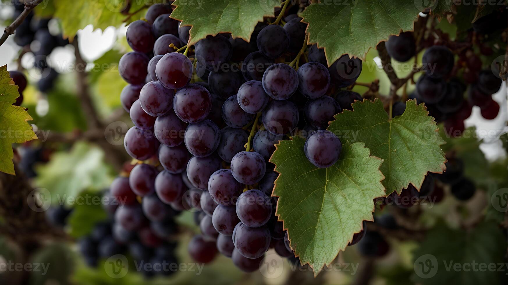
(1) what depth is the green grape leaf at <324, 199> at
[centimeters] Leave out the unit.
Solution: 25.1
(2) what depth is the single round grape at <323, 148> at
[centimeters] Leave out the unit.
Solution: 24.1
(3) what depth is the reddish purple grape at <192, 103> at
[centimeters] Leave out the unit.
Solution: 25.0
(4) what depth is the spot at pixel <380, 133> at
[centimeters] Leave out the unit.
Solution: 26.7
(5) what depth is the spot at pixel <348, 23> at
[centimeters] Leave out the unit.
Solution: 26.0
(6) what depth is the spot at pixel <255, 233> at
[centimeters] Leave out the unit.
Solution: 25.7
